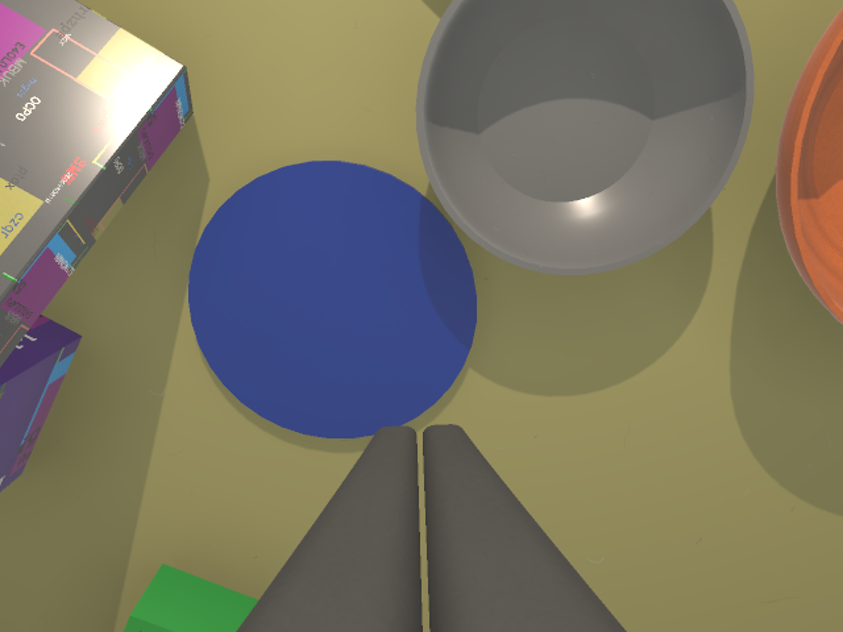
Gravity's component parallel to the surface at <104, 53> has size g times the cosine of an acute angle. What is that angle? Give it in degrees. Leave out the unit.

54

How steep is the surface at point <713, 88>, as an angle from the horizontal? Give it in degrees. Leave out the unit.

58

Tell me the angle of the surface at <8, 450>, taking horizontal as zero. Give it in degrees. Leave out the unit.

90

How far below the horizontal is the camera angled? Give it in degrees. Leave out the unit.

72

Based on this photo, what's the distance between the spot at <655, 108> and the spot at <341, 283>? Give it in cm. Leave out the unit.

10.4

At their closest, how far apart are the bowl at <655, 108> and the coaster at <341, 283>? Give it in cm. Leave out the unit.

1.2

